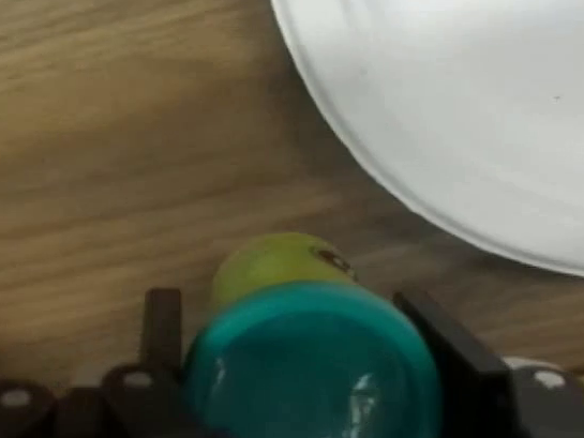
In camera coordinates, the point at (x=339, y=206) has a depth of 240 mm.
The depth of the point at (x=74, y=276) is 238 mm.
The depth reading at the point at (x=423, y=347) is 151 mm.
